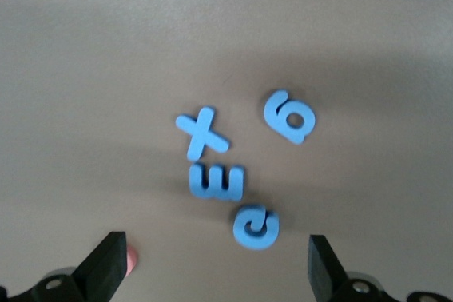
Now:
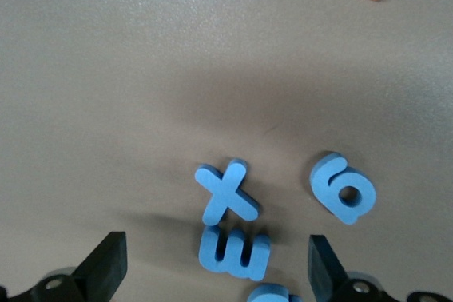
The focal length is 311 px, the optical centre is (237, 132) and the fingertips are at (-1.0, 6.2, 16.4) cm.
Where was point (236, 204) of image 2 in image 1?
[211, 141]
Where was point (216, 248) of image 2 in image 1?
[202, 179]
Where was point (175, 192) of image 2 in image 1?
[163, 137]
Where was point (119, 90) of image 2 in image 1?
[110, 66]
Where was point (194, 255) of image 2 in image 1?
[186, 187]
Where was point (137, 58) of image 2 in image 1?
[119, 40]
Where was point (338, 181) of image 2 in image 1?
[283, 110]
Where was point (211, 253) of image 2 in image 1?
[199, 183]
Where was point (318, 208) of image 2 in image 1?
[274, 135]
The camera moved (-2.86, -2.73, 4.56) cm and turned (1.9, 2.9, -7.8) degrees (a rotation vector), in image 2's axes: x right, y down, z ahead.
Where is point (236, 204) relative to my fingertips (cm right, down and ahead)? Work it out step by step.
Match in image 1: (211, 141)
Lens distortion: small
With the camera's turn undone = (211, 141) rotated by (-1.9, -2.9, 7.8) degrees = (193, 147)
Parallax in y = 147 − 204 = -57 px
Pixels from centre = 147 − 132 = 15 px
Depth = (focal length × move down − pixels from centre × move ahead) ÷ parallax = (311 × (-2.73) − 15 × 4.56) ÷ (-57) = (-849.03 − 68.4) ÷ (-57) = -917.43 ÷ (-57) = 16.1 cm
Right of the camera = (x − centre x) × depth ÷ focal length = (236 − 237) × 16.1 ÷ 311 = -0.1 cm
Down from the camera = (y − centre y) × depth ÷ focal length = (204 − 132) × 16.1 ÷ 311 = 3.7 cm
Offset = (right, down, depth) − fingertips = (-0.1, 3.7, 16.1) − (-1.0, 6.2, 16.4) = (0.9, -2.5, -0.3) cm
Is that point where the fingertips would close? no
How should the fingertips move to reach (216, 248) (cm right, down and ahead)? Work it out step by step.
Match in image 1: (202, 179)
Lens distortion: small
With the camera's turn undone = (202, 179) rotated by (-1.9, -2.9, 7.8) degrees = (179, 184)
Parallax in y = 184 − 248 = -64 px
Pixels from centre = 184 − 132 = 52 px
Depth = (focal length × move down − pixels from centre × move ahead) ÷ parallax = (311 × (-2.73) − 52 × 4.56) ÷ (-64) = (-849.03 − 237.12) ÷ (-64) = -1086.15 ÷ (-64) = 17.0 cm
Right of the camera = (x − centre x) × depth ÷ focal length = (216 − 237) × 17.0 ÷ 311 = -1.1 cm
Down from the camera = (y − centre y) × depth ÷ focal length = (248 − 132) × 17.0 ÷ 311 = 6.3 cm
Offset = (right, down, depth) − fingertips = (-1.1, 6.3, 17.0) − (-1.0, 6.2, 16.4) = (-0.1, 0.1, 0.6) cm
Is that point where the fingertips would close? maybe
